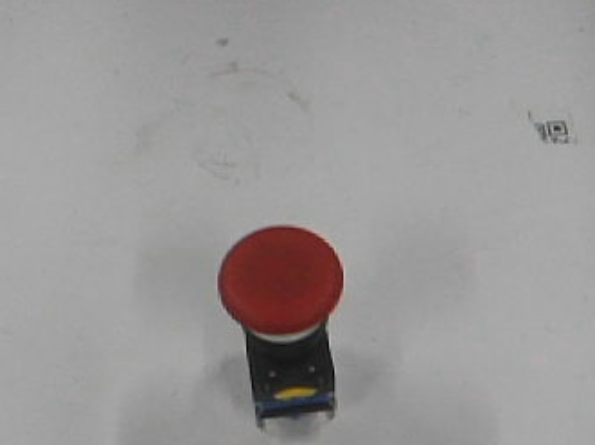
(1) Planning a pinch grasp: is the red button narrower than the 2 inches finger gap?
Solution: yes
